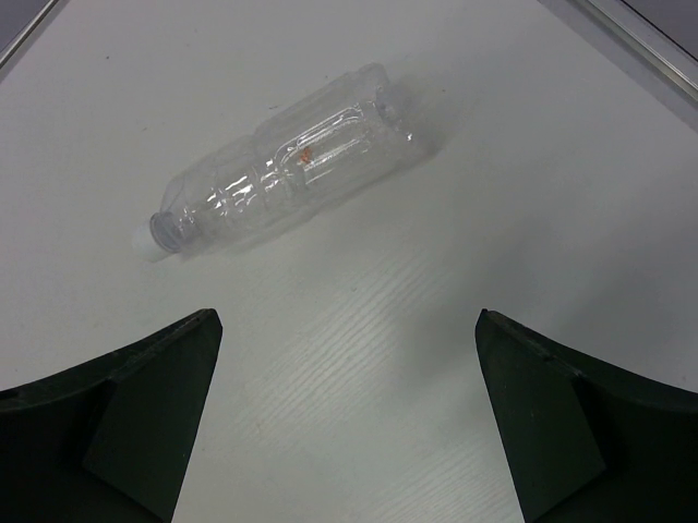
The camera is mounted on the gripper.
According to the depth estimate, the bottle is 12.2 inches from the camera.
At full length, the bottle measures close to 8.5 inches.
